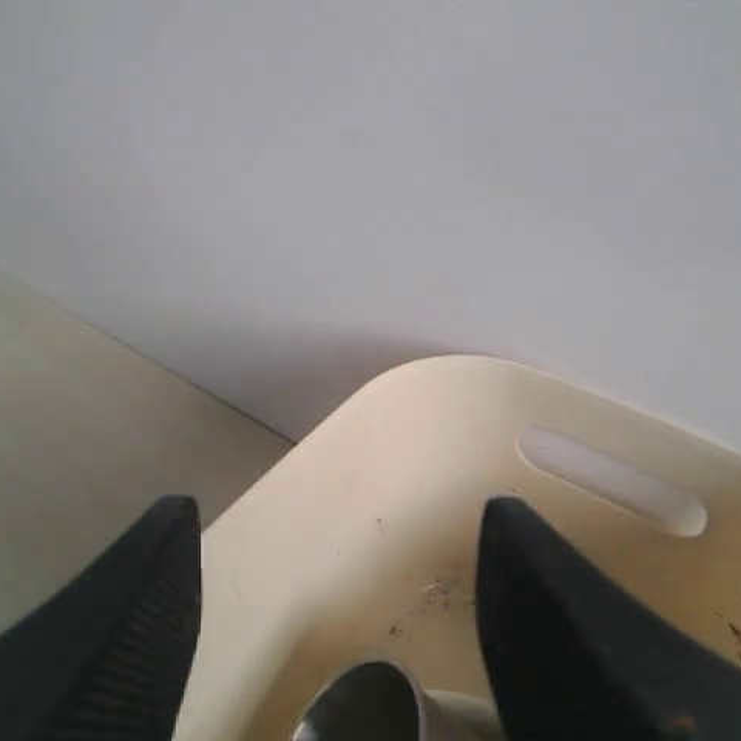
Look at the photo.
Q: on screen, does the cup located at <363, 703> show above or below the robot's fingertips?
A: below
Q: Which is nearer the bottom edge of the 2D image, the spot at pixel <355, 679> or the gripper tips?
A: the spot at pixel <355, 679>
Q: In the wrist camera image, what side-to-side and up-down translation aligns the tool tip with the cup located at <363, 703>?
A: 9 mm right, then 142 mm down
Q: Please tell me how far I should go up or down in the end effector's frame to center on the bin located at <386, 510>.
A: 117 mm down
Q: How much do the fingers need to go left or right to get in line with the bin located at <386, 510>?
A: 23 mm right
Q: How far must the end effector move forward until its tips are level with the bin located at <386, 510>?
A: 193 mm
